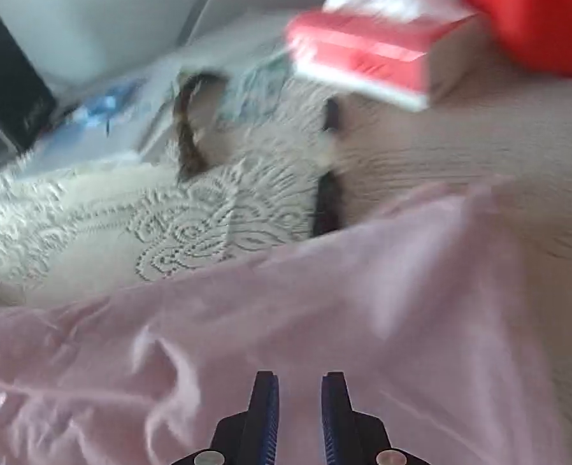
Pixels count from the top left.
Estimate the distance that separates the spot at <407, 230> and the spot at <571, 1>. Give it in m. Leave out the unit.
0.203
Would you say the spot at <421, 145> or the spot at <99, 393> is farther from the camera?
spot at <421, 145>
Does the spot at <277, 128> sit beyond the 0.1 m mark from the camera? True or false?
true
